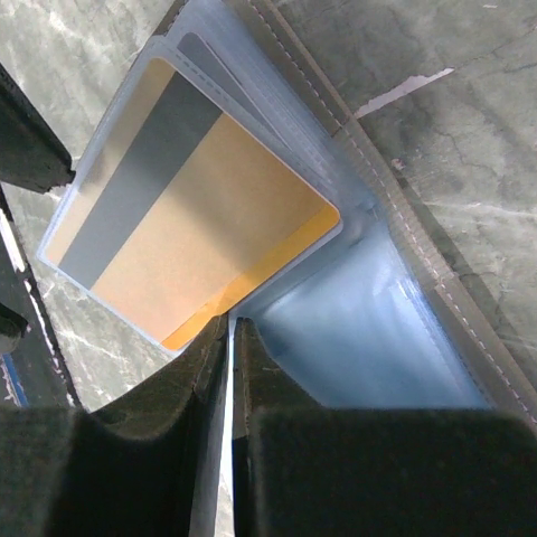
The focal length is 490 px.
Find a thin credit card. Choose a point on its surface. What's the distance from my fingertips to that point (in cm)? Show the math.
Where the fingertips would meet: pixel (230, 327), depth ≈ 14.9 cm
Thin credit card: pixel (192, 213), depth ≈ 12.6 cm
Forward = object depth - fingertip depth = 12.6 - 14.9 = -2.3 cm
Right of the fingertips ≈ -0.9 cm
Down from the fingertips ≈ -3.2 cm
Straight-line distance = √(forward² + right² + down²) = √((-2.3)² + (-0.9)² + (-3.2)²) = 4.0 cm
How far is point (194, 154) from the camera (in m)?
0.117
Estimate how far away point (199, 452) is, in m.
0.078
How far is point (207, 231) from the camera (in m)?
0.128
